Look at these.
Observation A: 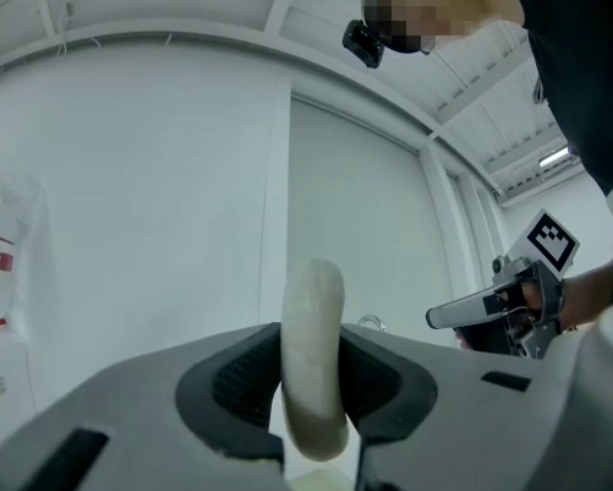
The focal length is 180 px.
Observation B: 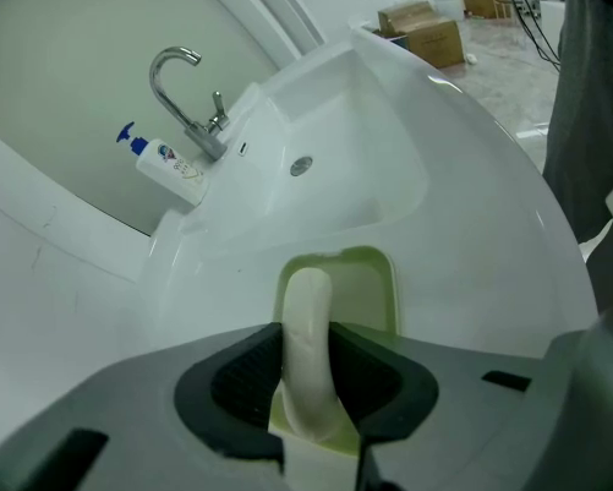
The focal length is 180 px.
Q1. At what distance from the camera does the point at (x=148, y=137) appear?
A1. The image puts the point at (x=148, y=137) at a depth of 0.402 meters.

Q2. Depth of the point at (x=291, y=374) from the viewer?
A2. Looking through the camera, the point at (x=291, y=374) is about 0.090 meters away.

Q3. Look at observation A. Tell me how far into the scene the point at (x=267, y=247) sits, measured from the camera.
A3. The point at (x=267, y=247) appears at a camera distance of 0.656 meters.

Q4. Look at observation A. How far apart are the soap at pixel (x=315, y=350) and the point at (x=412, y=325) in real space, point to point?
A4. The soap at pixel (x=315, y=350) and the point at (x=412, y=325) sit about 1.273 meters from each other.

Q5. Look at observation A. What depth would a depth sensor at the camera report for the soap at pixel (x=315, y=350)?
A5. The camera sees the soap at pixel (x=315, y=350) at a depth of 0.092 meters.

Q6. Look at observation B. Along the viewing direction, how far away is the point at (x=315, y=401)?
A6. The depth of the point at (x=315, y=401) is 0.083 meters.

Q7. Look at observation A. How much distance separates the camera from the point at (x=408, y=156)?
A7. The point at (x=408, y=156) lies at roughly 1.603 meters from the camera.

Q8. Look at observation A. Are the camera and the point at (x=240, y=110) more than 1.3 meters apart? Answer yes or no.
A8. No

